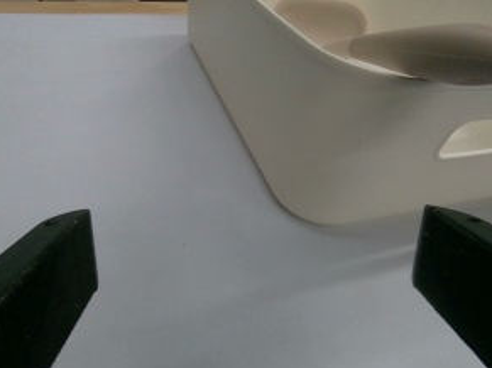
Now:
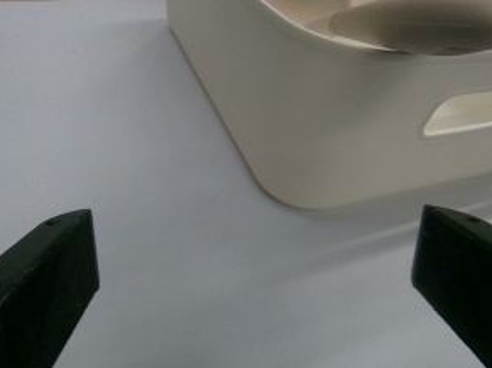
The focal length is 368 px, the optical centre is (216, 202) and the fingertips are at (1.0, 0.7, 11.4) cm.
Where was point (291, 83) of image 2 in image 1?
[312, 102]
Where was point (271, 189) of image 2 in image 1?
[287, 203]
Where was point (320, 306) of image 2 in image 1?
[331, 320]
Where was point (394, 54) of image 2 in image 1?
[414, 81]
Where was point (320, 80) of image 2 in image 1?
[341, 101]
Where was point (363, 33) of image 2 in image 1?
[384, 59]
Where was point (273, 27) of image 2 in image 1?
[296, 49]
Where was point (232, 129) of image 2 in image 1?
[249, 143]
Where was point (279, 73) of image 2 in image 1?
[300, 92]
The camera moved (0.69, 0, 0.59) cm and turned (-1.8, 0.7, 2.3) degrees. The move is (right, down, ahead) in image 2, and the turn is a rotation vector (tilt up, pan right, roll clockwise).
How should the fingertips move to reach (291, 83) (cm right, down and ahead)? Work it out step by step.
In image 1: (312, 102)
Lens distortion: small
Corrected for the turn = (312, 102) rotated by (1.8, -0.7, -2.3) degrees = (304, 86)
Disparity in x = 304 - 291 = 13 px
Pixels from centre = 304 - 216 = 88 px
Depth = (focal length * move right - pixels from centre * move ahead) / disparity = (368 * 0.69 - 88 * 0.59) / 13 = (253.92 - 51.92) / 13 = 202 / 13 = 15.5 cm
Right of the camera = (x - centre x) * depth / focal length = (291 - 216) * 15.5 / 368 = 3.2 cm
Down from the camera = (y - centre y) * depth / focal length = (83 - 202) * 15.5 / 368 = -5.0 cm
From the fingertips = (right, down, depth) - fingertips = (3.2, -5.0, 15.5) - (1.0, 0.7, 11.4) = (2.2, -5.7, 4.1) cm
Between the fingers? no
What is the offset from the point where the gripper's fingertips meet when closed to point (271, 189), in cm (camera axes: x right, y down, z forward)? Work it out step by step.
In image 1: (287, 203)
Lens distortion: small
Corrected for the turn = (287, 203) rotated by (1.8, -0.7, -2.3) degrees = (282, 189)
Disparity in x = 282 - 271 = 11 px
Pixels from centre = 282 - 216 = 66 px
Depth = (focal length * move right - pixels from centre * move ahead) / disparity = (368 * 0.69 - 66 * 0.59) / 11 = (253.92 - 38.94) / 11 = 214.98 / 11 = 19.5 cm
Right of the camera = (x - centre x) * depth / focal length = (271 - 216) * 19.5 / 368 = 2.9 cm
Down from the camera = (y - centre y) * depth / focal length = (189 - 202) * 19.5 / 368 = -0.7 cm
From the fingertips = (right, down, depth) - fingertips = (2.9, -0.7, 19.5) - (1.0, 0.7, 11.4) = (1.9, -1.4, 8.1) cm
Between the fingers? no
